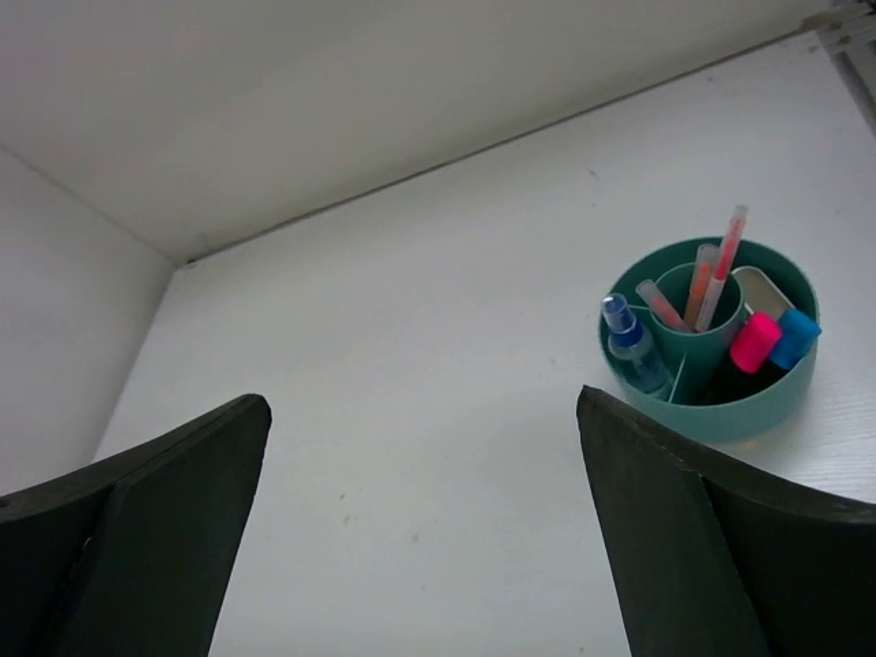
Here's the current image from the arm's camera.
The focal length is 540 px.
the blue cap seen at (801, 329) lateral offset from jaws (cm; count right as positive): +23
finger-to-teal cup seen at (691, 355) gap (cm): 29
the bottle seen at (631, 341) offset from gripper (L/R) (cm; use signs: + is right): +14
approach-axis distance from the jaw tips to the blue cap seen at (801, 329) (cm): 14
